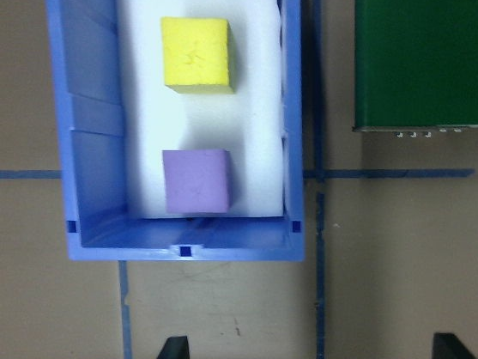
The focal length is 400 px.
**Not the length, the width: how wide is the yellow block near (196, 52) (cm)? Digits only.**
6.0

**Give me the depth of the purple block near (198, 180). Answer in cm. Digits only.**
37.8

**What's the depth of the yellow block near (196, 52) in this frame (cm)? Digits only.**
36.4

